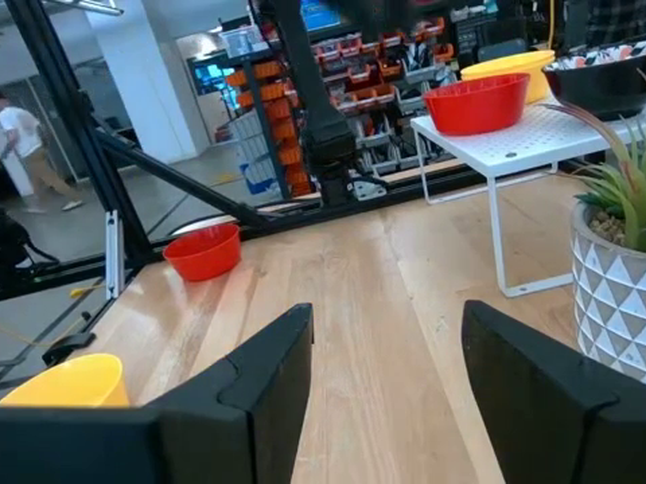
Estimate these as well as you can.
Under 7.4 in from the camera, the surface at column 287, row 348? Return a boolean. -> True
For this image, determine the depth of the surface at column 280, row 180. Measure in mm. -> 2931 mm.
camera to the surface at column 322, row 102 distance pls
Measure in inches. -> 27.3 in.
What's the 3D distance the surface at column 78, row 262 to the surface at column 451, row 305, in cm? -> 70.5 cm.
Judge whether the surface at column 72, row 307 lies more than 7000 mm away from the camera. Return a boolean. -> False
